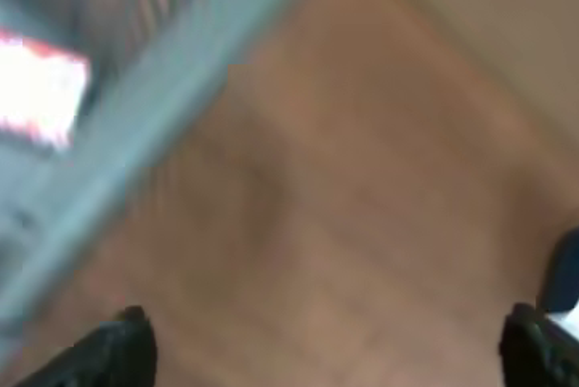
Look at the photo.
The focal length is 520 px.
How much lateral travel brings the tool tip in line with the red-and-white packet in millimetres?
left by 197 mm
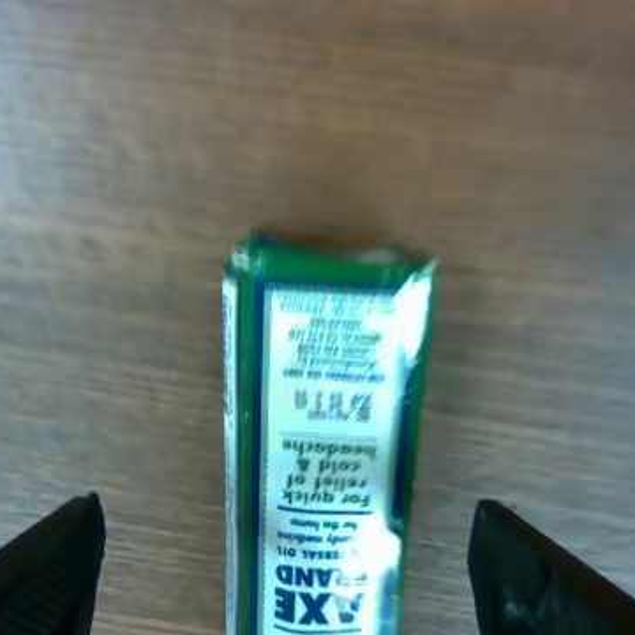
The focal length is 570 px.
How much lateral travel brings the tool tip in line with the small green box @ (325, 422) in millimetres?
right by 7 mm
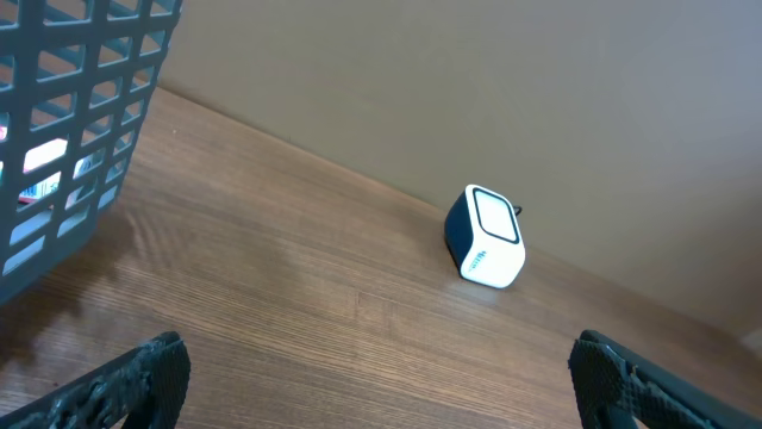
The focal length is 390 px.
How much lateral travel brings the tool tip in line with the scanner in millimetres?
right by 134 mm
